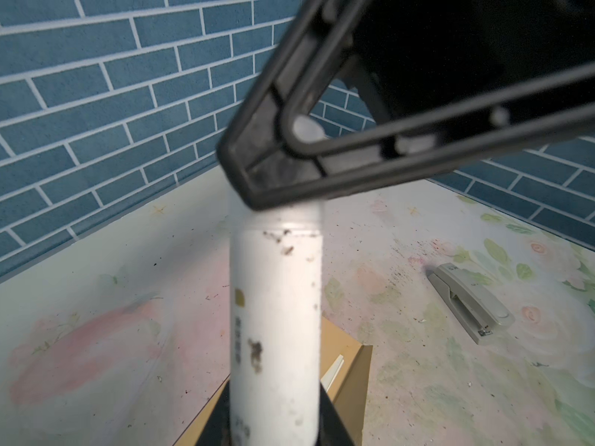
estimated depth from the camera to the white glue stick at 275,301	5 centimetres
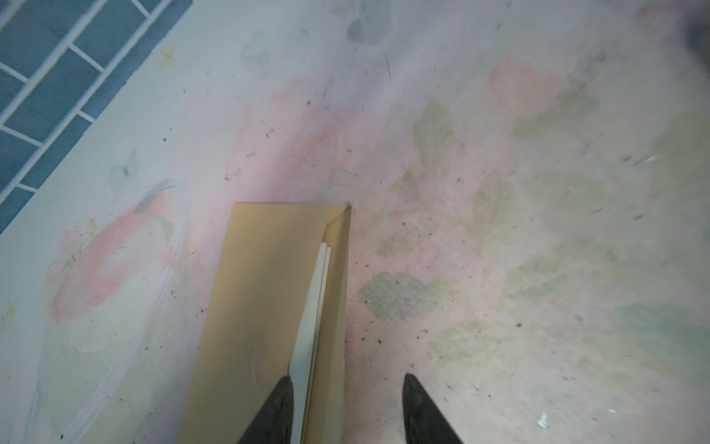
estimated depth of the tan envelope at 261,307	19 centimetres
